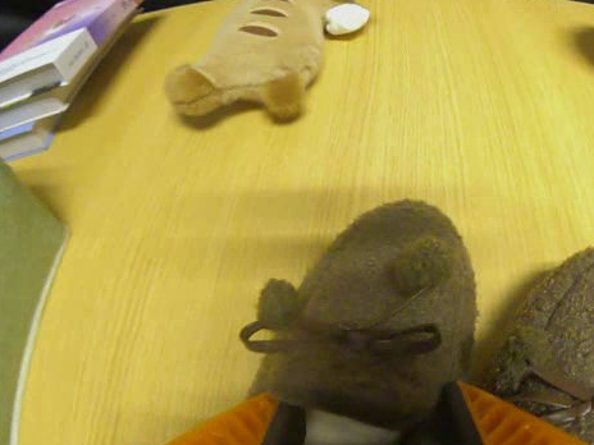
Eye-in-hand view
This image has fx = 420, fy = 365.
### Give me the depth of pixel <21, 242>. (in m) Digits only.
0.252

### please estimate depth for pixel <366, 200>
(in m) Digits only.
0.267

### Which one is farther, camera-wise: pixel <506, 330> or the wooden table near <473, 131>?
wooden table near <473, 131>

